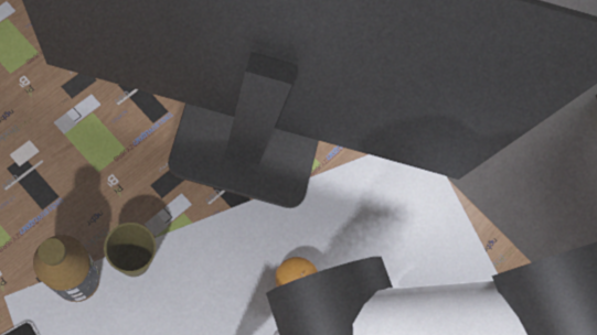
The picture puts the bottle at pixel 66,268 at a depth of 70.3 centimetres.
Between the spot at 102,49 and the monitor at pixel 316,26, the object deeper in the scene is the spot at 102,49.
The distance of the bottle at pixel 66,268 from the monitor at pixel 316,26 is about 39.4 centimetres.
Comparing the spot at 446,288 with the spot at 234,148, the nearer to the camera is the spot at 446,288.
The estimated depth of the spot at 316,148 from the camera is 99.6 centimetres.
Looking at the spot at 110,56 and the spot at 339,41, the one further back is the spot at 110,56.
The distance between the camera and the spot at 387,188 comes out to 100.7 centimetres.
